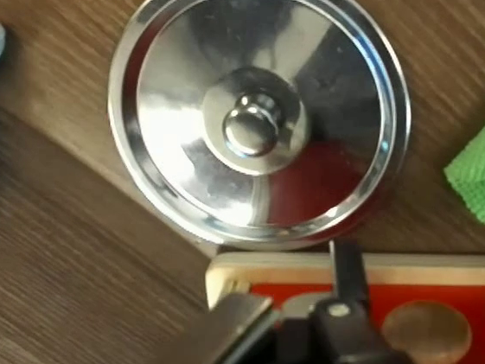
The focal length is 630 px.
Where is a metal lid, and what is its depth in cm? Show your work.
Pixel: (182, 86)
Opposite edges: (107, 105), (411, 105)
Size in pixels = 411 − 107 = 304 px
Real size ≈ 10.1 cm
Distance = focal length × real size / size in pixels = 630 × 10.1 / 304 = 20.9 cm
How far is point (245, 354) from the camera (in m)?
0.110
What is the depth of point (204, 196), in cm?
22.5
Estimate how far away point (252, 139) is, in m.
0.209
